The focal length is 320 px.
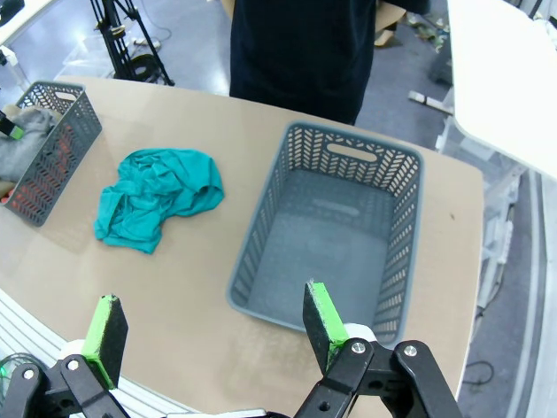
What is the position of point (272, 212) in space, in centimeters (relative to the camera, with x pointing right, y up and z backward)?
(-1.0, -0.6, -50.7)

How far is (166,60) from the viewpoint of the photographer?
203.1 centimetres

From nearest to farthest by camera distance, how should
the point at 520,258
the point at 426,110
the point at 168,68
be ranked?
the point at 520,258 → the point at 426,110 → the point at 168,68

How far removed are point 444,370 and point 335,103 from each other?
0.595 meters

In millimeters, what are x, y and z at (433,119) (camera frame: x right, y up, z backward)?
(958, 561, -1783)

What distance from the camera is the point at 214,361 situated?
17.53 inches

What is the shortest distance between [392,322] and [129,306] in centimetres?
40.9

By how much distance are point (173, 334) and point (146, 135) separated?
410 millimetres

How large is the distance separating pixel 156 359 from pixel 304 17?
64.6 cm

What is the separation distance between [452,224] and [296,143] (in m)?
0.321

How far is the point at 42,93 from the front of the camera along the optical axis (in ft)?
1.984

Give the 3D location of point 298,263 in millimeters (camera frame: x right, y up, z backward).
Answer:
(32, -86, -506)

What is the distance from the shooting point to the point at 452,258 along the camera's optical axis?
504mm

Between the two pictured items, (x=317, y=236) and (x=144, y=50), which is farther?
(x=144, y=50)

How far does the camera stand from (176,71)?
1966 millimetres

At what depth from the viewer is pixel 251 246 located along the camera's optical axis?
16.79 inches

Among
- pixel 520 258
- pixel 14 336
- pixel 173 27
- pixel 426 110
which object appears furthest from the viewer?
pixel 173 27

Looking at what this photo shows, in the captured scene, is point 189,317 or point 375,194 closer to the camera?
point 189,317

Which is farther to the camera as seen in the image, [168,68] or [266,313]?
[168,68]

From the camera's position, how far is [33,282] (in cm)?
49.2

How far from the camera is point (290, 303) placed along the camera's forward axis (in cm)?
47.8

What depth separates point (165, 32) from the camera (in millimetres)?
2211

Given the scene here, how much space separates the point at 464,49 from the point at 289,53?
2.016 ft
